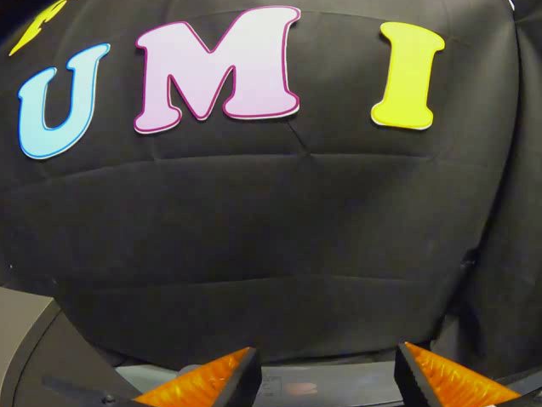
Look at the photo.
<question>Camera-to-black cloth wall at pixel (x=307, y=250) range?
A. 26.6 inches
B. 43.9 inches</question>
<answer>A.</answer>
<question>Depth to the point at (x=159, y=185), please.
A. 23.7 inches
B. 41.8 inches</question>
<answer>A.</answer>
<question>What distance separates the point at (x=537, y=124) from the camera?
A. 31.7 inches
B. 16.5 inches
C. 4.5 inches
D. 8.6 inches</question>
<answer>B.</answer>
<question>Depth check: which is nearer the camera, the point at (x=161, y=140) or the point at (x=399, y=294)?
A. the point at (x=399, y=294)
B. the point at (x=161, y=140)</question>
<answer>B.</answer>
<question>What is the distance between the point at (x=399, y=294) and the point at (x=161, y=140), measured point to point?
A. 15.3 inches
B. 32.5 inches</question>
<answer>B.</answer>
